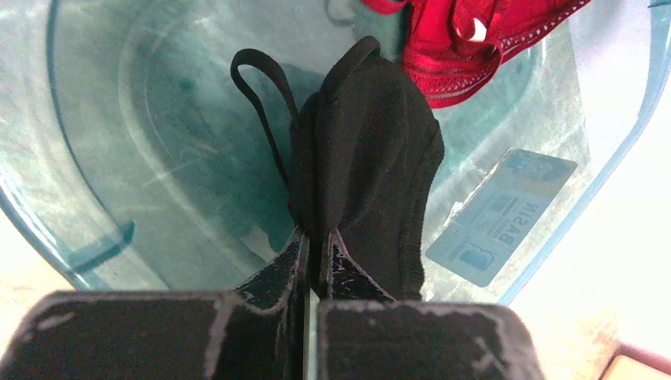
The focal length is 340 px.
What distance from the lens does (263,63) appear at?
17.4 cm

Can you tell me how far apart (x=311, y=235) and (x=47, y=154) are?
0.117 metres

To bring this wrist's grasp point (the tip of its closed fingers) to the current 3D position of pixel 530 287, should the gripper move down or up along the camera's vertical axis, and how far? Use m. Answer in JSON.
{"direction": "down", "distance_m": 0.097}

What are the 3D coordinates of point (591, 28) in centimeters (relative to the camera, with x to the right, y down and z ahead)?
(23.9, -15.2, 31.5)

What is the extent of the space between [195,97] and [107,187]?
0.058 meters

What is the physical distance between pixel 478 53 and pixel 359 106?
4.70 inches

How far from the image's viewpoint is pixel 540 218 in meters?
0.227

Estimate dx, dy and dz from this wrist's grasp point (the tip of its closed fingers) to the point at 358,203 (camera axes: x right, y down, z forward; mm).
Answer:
(17, -13, 6)

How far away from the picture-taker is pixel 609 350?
64.4 cm

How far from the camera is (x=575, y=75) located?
13.60 inches

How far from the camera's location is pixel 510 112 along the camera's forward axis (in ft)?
0.993

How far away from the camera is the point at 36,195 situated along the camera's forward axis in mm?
143

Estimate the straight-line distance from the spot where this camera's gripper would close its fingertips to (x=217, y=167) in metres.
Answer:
0.070

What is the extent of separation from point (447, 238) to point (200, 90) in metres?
0.188

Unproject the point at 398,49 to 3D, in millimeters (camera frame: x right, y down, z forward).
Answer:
(42, -93, 222)

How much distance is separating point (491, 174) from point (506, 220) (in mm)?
77

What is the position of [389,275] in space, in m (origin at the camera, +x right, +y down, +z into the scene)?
(0.032, 0.048, 0.198)

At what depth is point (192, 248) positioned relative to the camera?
0.600 feet

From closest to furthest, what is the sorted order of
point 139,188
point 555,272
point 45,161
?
point 45,161 → point 139,188 → point 555,272

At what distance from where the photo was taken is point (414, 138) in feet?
0.658

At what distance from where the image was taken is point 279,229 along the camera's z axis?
0.681 ft

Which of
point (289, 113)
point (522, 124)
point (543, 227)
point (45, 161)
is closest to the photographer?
point (45, 161)

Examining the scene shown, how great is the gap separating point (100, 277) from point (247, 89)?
0.117 meters

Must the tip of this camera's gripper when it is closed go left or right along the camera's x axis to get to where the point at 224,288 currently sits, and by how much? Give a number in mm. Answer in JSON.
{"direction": "left", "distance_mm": 58}

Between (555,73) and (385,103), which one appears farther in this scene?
(555,73)

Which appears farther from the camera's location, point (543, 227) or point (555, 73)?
point (555, 73)

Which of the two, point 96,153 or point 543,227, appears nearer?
point 96,153
